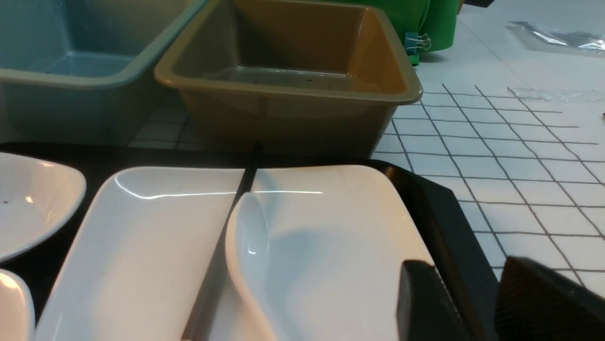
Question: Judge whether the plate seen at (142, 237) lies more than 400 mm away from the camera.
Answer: no

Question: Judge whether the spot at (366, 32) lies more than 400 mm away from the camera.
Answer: yes

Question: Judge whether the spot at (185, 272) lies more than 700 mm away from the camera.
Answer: no

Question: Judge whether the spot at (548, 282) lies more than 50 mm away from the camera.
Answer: yes

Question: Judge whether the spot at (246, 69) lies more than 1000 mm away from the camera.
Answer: no

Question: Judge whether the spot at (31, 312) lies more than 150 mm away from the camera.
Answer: yes

